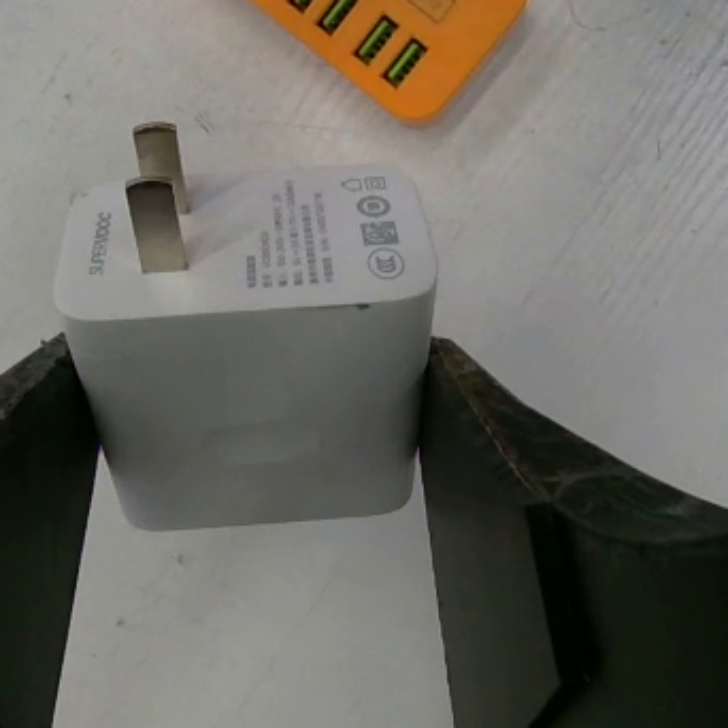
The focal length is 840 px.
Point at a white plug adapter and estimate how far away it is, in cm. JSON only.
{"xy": [250, 333], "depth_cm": 11.5}
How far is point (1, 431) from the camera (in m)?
0.097
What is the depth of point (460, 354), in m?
0.130
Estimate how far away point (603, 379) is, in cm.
24.4
